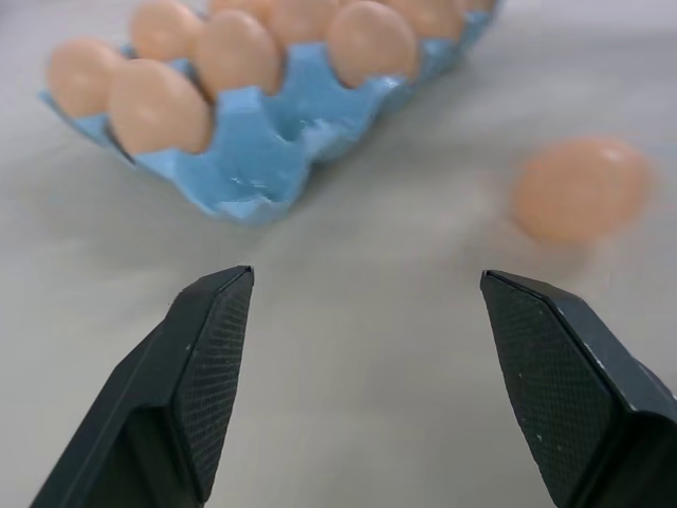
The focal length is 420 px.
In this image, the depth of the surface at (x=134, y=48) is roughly nine inches.
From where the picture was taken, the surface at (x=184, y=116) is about seven inches away.
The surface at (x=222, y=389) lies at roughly three inches from the camera.
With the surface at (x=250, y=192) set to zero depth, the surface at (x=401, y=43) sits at one inch.
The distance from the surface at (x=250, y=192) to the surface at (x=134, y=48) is five inches.
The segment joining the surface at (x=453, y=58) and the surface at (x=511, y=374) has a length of eight inches.
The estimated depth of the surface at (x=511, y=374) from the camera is three inches.
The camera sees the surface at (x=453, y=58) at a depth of ten inches.
